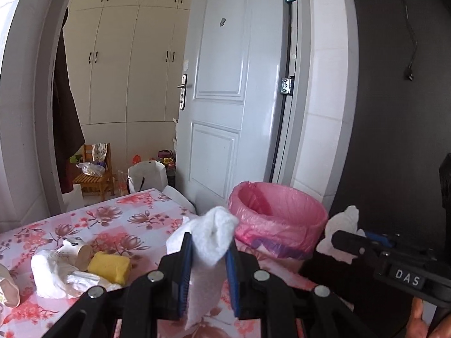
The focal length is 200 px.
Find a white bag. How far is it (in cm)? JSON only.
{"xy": [146, 174], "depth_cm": 159.0}
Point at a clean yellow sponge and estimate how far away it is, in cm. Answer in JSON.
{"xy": [113, 267], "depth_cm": 26.6}
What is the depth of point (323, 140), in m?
0.677
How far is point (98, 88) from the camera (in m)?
1.650
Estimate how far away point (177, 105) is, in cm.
206.6
